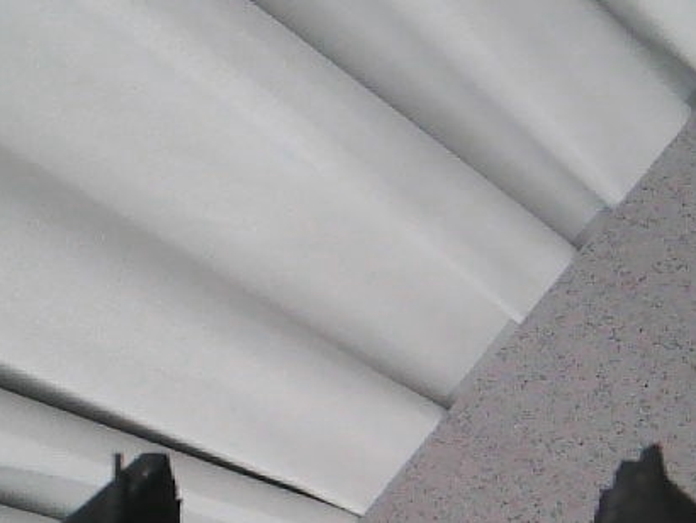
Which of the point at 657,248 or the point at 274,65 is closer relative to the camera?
the point at 274,65

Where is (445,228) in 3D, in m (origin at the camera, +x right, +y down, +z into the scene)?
(0.064, -0.022, 0.544)

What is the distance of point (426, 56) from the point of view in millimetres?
517

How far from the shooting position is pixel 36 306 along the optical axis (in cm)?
46.7

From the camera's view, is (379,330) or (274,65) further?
(379,330)

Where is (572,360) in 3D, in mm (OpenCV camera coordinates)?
(155, 69, 570)

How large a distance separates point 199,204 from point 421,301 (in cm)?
17.6

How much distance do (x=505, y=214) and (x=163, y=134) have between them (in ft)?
0.76

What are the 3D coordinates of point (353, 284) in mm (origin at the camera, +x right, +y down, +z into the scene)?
(4, 16, 583)

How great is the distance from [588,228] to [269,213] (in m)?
0.25

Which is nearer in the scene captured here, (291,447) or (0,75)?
(0,75)

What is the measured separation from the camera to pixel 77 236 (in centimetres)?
47.6

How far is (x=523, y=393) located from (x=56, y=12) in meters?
0.38

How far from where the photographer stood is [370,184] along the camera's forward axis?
50.2 cm

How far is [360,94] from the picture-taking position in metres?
0.49

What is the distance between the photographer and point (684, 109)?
60.7 centimetres

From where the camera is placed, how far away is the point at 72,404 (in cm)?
50.3

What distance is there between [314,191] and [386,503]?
0.25 meters

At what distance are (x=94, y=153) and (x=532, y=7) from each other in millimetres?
276

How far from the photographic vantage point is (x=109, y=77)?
0.46 metres

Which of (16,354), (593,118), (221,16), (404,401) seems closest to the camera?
(221,16)

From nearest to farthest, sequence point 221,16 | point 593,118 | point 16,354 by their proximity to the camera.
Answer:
point 221,16 < point 16,354 < point 593,118

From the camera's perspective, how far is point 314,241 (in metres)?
0.55
